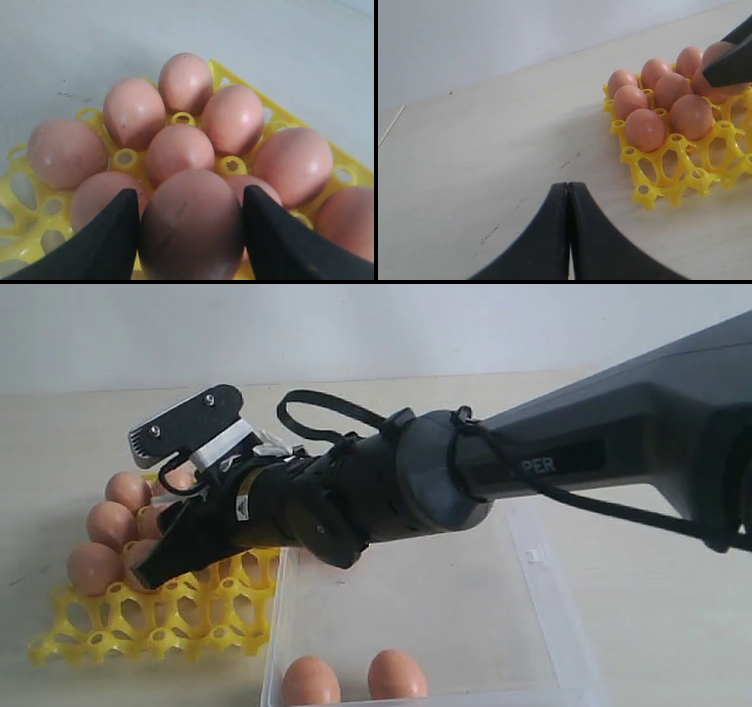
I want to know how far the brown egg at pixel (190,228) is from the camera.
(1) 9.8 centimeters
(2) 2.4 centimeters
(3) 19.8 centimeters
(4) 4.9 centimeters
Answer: (1)
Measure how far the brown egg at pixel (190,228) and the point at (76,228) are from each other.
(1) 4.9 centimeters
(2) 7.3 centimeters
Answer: (2)
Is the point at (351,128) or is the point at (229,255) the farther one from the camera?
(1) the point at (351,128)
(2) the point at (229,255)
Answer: (1)
